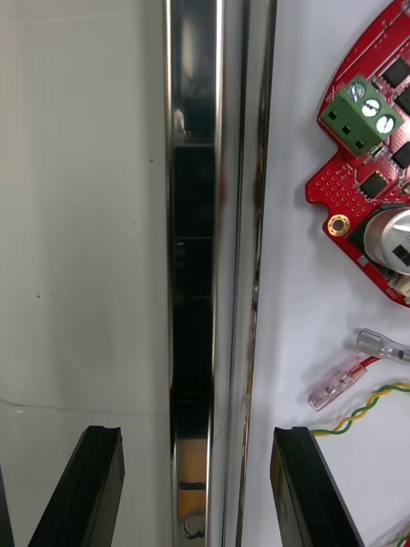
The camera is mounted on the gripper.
How much distance separates the camera from the circuit board seen at (376, 171) in cm? Digits only. -> 9.0
How much distance separates the camera from the surface at (43, 114) in cm? Digits only. -> 9.8
How much distance separates the camera from the surface at (248, 97) in cm? Digits only. -> 8.7
How much distance separates the camera from the surface at (295, 149) in cm? Digits only. -> 9.5
How much distance separates the camera from the surface at (168, 129) in cm? Digits only. -> 7.0
How much distance separates the camera from the surface at (256, 153) in cm? Digits only. -> 9.2
Work out which of the surface at (231, 544) and the surface at (297, 316) is closer to the camera. -> surface at (297, 316)
Can you measure the circuit board seen at (376, 171) to the surface at (295, 149) in cm? Digits only. -> 2.2
